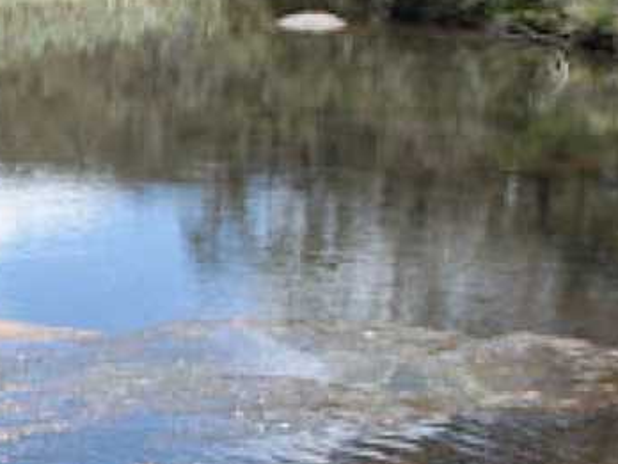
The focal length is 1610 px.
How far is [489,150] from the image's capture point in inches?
1012

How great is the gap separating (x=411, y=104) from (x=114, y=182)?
864cm

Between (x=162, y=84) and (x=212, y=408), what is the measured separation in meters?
19.9

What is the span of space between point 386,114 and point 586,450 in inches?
704

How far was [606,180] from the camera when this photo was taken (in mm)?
23543

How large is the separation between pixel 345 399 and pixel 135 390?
161 cm

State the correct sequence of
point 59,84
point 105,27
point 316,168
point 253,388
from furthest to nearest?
point 105,27
point 59,84
point 316,168
point 253,388

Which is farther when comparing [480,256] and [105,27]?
[105,27]

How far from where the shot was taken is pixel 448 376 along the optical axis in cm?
1306

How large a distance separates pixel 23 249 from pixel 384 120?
10.7 metres

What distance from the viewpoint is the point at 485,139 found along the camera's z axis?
87.1 ft

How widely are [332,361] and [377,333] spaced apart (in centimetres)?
112

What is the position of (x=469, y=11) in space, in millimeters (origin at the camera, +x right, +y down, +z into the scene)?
(4154, -5731, 43094)

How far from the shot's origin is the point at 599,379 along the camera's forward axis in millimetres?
12926

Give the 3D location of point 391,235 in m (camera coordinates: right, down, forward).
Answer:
(0.99, 0.05, 19.66)

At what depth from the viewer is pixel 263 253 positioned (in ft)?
60.8

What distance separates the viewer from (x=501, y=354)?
13.6m

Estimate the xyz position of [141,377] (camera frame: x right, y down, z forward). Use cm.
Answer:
(-134, 116, 1276)

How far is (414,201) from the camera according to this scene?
2171cm

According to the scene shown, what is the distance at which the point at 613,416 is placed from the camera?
470 inches

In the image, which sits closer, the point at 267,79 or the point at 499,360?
the point at 499,360

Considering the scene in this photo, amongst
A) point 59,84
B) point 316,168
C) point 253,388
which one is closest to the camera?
point 253,388

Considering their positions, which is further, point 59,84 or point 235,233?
point 59,84
